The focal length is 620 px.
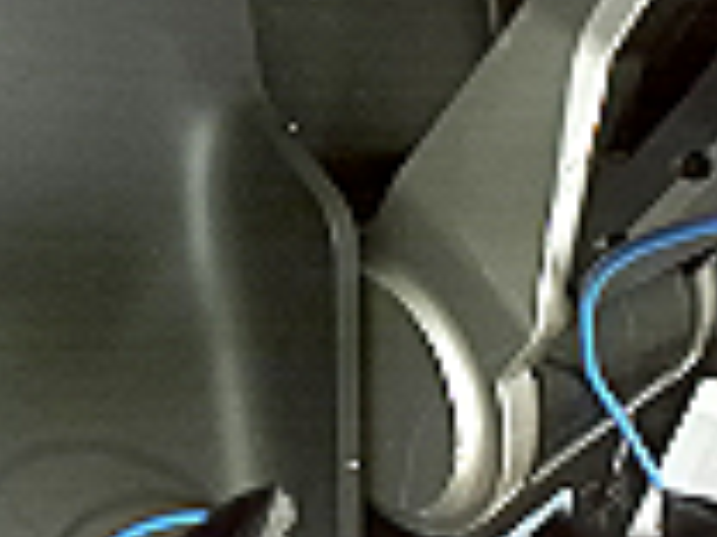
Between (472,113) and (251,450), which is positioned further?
(251,450)

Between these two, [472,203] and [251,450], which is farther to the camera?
[251,450]

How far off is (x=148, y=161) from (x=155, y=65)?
0.105 ft

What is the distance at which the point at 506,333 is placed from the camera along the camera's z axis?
195 mm

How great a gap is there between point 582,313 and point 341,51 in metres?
0.173

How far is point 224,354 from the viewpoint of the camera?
231 mm

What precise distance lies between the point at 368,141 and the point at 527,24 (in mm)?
138

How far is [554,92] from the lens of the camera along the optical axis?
17.7 cm

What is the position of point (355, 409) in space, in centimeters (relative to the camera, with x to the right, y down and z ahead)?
(-0.1, 5.3, 23.2)

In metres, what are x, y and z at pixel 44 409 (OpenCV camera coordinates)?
(-0.100, 0.045, 0.196)

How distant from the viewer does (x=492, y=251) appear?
0.638 ft

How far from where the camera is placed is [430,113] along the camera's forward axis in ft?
1.108

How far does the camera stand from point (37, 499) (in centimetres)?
19.7

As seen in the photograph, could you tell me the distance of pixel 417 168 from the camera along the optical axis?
20.8cm

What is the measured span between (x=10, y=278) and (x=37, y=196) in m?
0.026

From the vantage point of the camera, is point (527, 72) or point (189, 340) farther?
point (189, 340)

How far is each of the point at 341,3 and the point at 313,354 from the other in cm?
17.1

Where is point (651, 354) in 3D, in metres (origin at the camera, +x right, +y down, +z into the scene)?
(0.129, 0.038, 0.271)

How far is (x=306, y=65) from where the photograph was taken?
284 mm

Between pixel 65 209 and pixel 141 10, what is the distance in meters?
0.070

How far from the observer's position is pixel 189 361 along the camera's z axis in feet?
0.737
